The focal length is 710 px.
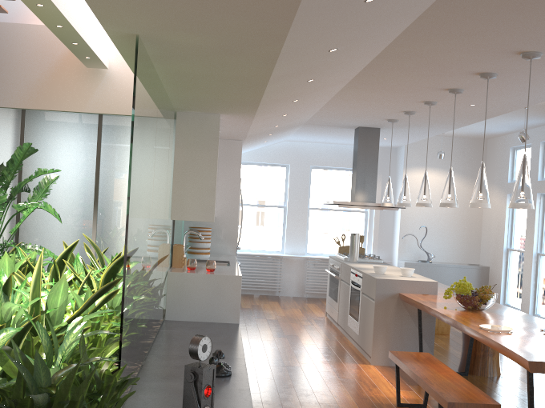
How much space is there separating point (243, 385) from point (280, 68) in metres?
1.91

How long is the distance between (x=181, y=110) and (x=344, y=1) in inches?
137

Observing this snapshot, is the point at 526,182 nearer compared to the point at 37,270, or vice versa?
the point at 37,270

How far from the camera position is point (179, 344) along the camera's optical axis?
536 centimetres

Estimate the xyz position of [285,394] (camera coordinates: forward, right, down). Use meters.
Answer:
(5.50, 0.10, 1.49)

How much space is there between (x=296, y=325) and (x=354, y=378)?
2.66 meters

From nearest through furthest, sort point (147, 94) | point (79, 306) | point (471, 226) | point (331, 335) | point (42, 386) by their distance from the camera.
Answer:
1. point (42, 386)
2. point (147, 94)
3. point (79, 306)
4. point (331, 335)
5. point (471, 226)

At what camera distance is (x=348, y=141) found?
10967mm

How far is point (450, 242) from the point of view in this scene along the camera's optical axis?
36.9ft

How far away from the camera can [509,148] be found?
10.4 m

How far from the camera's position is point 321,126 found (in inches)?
361

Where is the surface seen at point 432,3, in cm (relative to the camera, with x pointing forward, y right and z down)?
(362, 80, -101)

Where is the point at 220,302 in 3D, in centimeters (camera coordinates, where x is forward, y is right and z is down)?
(644, -48, 90)

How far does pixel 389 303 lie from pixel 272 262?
4.92 meters

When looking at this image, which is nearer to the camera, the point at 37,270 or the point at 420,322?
the point at 37,270

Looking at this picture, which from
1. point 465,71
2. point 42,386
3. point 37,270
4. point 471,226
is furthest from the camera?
point 471,226

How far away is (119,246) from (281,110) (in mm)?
2109

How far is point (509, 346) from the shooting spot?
426 cm

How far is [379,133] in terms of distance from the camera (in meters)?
9.02

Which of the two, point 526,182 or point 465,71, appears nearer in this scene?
point 526,182

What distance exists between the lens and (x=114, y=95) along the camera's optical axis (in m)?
6.93

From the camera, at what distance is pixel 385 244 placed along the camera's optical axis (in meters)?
11.6

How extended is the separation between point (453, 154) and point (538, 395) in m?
5.80
